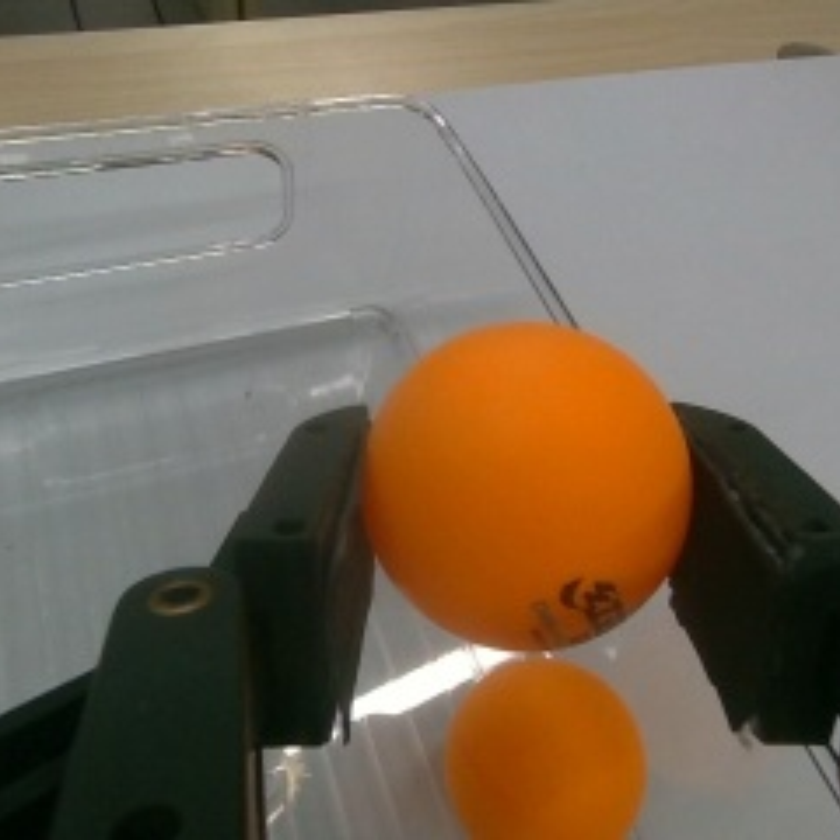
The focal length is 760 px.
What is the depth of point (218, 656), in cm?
6.1
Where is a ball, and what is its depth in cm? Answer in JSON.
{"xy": [530, 463], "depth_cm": 7.0}
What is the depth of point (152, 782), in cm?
5.0
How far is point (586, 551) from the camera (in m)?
0.074
